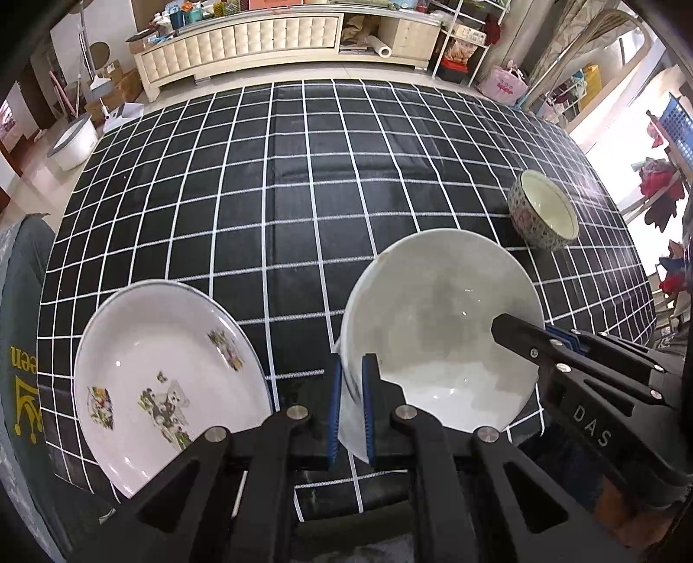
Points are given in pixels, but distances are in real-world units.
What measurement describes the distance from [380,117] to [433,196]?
158 mm

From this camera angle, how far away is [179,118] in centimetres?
29.0

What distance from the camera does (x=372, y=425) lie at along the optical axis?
0.077 meters

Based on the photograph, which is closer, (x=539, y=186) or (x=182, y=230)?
(x=182, y=230)

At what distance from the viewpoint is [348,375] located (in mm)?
115

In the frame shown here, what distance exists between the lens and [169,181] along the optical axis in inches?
9.72

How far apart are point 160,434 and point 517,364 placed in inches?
10.64

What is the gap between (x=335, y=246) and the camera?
243 mm

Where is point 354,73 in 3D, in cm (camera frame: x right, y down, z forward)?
(2.0, -120.3, 111.0)

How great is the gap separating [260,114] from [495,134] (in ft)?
1.280

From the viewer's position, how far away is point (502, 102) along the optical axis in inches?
49.31

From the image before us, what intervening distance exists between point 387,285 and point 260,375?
94mm

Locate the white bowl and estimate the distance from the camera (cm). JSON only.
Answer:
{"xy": [438, 329], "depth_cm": 16.9}

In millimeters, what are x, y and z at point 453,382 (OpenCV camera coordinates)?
(67, 60, 157)

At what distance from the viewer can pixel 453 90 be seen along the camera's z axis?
1216mm

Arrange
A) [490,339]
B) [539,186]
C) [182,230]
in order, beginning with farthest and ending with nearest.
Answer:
[539,186] > [182,230] > [490,339]

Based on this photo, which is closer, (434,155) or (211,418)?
(211,418)

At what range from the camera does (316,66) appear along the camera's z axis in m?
1.103
